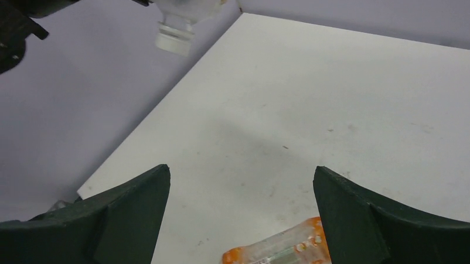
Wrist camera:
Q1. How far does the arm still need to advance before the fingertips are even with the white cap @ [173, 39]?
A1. Around 0.123 m

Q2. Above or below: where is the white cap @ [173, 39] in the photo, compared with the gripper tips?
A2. Above

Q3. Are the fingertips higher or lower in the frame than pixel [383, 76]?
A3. Lower

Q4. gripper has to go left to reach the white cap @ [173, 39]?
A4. Yes

